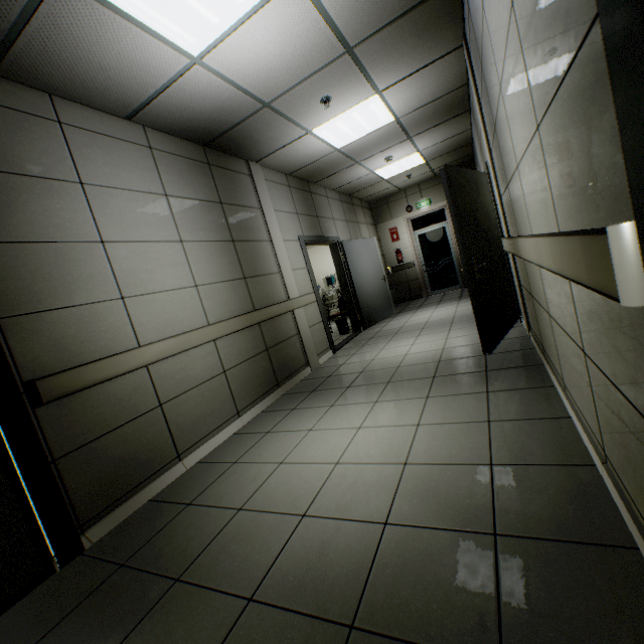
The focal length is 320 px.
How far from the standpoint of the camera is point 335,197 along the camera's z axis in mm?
7562

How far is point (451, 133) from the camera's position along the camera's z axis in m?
6.02

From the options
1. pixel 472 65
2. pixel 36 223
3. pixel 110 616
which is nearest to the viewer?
pixel 110 616

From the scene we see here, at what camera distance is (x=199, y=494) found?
243cm

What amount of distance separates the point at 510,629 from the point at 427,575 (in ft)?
1.06

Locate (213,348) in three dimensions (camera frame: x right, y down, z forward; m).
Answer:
(-1.17, 0.29, 3.48)

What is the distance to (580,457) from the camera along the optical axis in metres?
1.70

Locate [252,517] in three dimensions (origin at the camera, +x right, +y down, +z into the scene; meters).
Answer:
(-0.43, 1.21, 1.99)

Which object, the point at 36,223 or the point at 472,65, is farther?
the point at 472,65

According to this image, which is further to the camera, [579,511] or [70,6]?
[70,6]

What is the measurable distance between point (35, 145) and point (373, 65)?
3.16 m

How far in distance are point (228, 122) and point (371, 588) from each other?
4.24 metres

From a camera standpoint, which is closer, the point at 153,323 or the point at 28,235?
the point at 28,235

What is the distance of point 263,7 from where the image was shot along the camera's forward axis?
7.66 feet

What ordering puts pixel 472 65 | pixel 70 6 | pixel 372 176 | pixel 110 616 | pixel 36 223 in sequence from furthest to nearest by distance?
pixel 372 176 → pixel 472 65 → pixel 36 223 → pixel 70 6 → pixel 110 616

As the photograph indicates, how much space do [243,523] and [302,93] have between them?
4.01 metres

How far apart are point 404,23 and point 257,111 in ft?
5.42

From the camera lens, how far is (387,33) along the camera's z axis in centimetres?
296

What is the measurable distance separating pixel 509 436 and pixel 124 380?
2866 millimetres

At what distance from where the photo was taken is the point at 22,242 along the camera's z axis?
2215 millimetres

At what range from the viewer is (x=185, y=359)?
124 inches

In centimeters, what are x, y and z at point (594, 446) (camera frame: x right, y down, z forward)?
(136, 62, 161)

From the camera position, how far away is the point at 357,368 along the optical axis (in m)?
4.50
